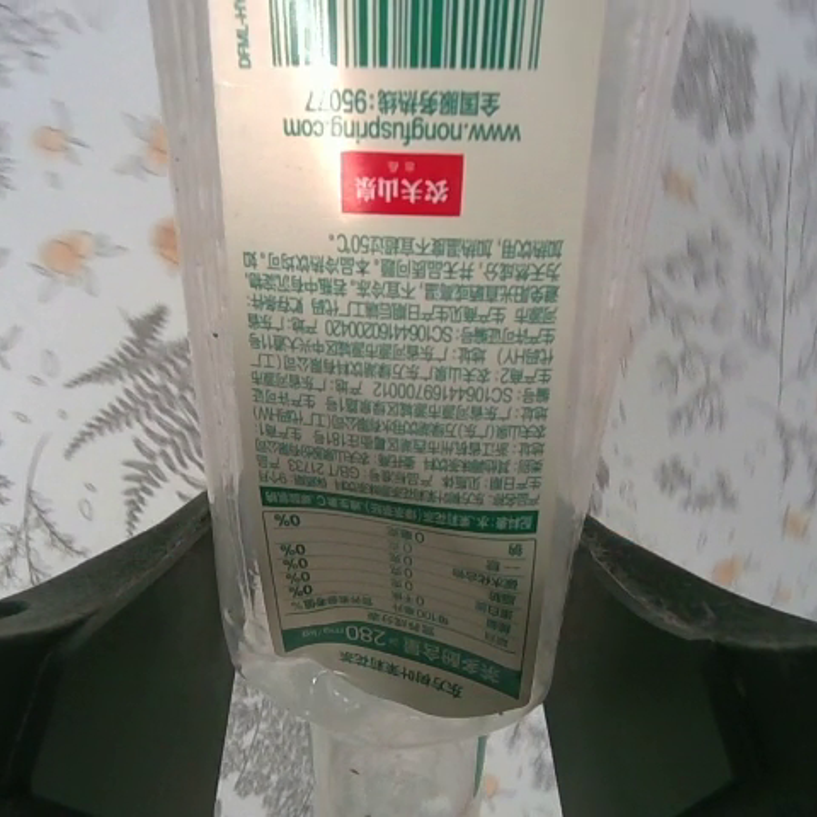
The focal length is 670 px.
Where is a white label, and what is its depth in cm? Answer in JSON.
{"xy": [404, 140], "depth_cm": 6.7}
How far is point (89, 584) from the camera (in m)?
0.085
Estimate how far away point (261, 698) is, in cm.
29.7
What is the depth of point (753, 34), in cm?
30.7
